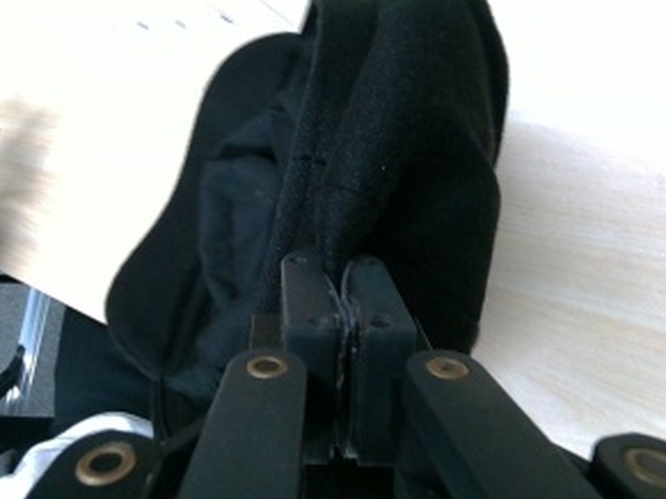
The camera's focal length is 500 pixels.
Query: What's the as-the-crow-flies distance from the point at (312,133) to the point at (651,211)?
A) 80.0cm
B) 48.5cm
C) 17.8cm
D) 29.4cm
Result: C
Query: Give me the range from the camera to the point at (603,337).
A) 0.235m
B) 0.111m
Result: A
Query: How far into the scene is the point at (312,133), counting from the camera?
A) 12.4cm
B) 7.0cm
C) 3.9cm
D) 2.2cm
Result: A
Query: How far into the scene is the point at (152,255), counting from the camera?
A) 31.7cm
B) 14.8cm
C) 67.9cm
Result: A
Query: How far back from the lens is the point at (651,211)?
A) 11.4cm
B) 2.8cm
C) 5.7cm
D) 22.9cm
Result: D
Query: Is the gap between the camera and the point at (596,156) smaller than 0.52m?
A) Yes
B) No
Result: A
